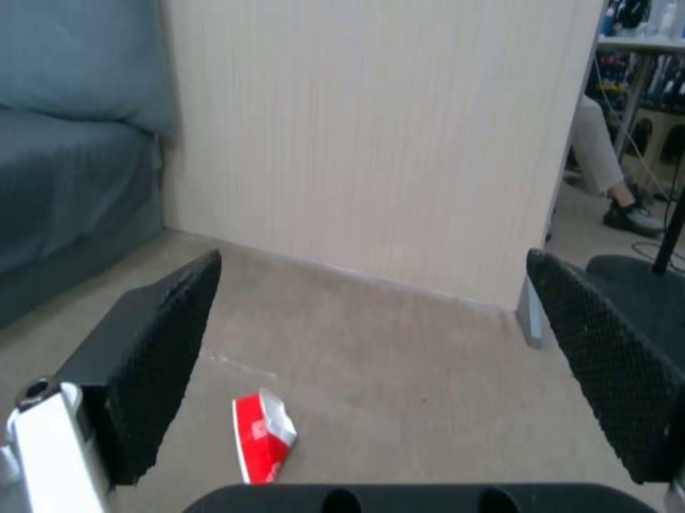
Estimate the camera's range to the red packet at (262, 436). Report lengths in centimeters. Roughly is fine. 61 centimeters.
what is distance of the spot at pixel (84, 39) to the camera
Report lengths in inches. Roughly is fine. 36 inches.
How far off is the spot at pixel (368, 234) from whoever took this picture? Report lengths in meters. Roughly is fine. 1.09 meters.
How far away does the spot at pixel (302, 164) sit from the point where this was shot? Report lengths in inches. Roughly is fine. 42 inches.
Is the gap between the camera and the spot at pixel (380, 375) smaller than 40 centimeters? No.
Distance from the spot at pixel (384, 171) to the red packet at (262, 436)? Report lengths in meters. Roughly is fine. 0.64 meters.
